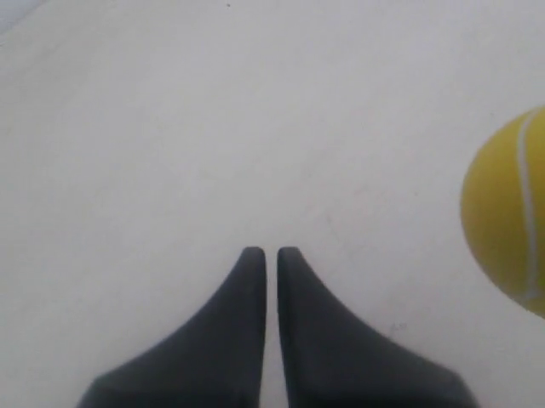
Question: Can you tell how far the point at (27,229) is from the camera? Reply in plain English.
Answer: From where the picture was taken, the point at (27,229) is about 10.8 in away.

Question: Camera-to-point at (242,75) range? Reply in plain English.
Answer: As far as I can tell, the point at (242,75) is 11.7 in from the camera.

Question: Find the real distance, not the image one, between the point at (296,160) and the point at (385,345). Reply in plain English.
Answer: Taking depth into account, the point at (296,160) and the point at (385,345) are 7.3 in apart.

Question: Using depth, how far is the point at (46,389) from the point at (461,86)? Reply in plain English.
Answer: The estimated distance from the point at (461,86) to the point at (46,389) is 11.6 in.

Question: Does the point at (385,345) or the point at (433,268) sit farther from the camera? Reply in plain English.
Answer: As for the point at (385,345) and the point at (433,268), the farther away is the point at (433,268).

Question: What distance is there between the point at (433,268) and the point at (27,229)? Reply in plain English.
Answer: The segment joining the point at (433,268) and the point at (27,229) has a length of 9.8 in.

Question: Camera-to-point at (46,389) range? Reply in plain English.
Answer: The camera is separated from the point at (46,389) by 9.0 in.

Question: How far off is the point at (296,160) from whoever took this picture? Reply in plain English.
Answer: The point at (296,160) appears at a camera distance of 10.2 in.

